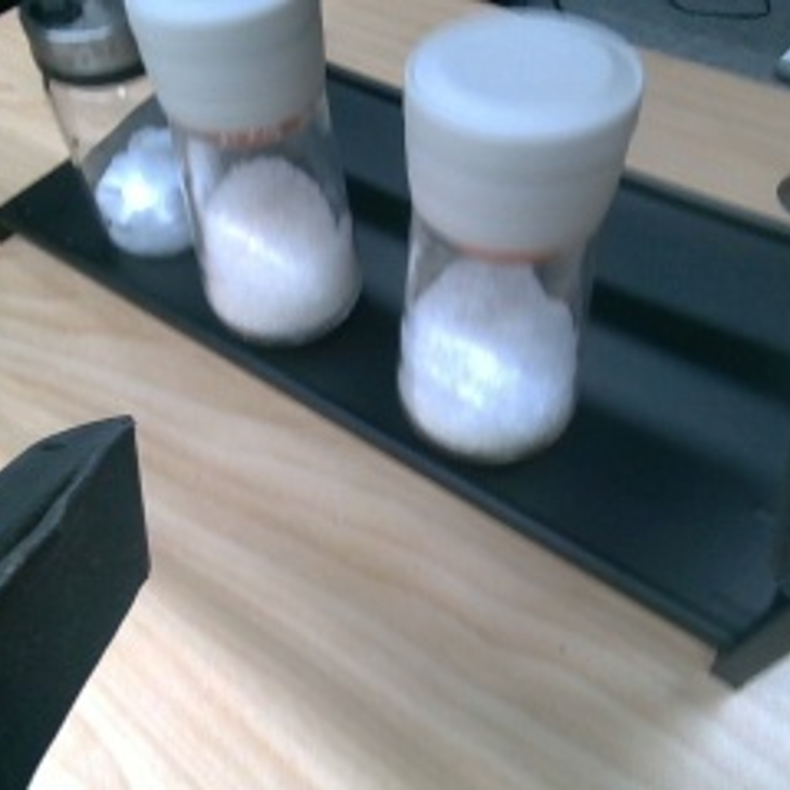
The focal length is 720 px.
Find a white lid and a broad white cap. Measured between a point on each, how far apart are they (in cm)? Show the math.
White lid: at (521, 80), depth: about 16.6 cm
Broad white cap: at (232, 51), depth: about 19.6 cm
Difference in the image plane: about 7.7 cm
Depth difference = 19.6 - 16.6 = 3.0 cm
Total distance = sqrt(difference in the image plane^2 + depth difference^2) = sqrt(7.7^2 + 3.0^2) = 8.3 cm
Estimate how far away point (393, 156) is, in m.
0.38
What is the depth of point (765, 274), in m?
0.31
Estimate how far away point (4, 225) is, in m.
0.35
